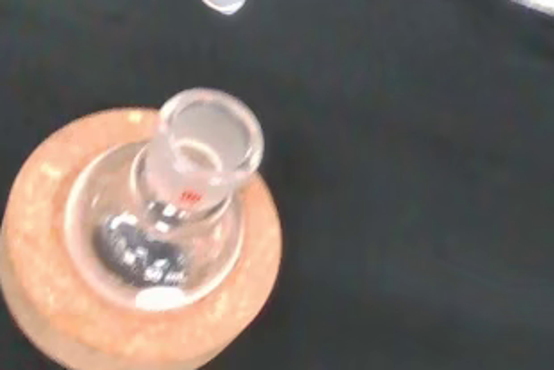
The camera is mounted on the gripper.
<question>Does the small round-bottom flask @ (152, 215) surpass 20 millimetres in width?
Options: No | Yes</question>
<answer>Yes</answer>
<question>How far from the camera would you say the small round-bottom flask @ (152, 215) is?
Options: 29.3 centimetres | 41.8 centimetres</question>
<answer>29.3 centimetres</answer>
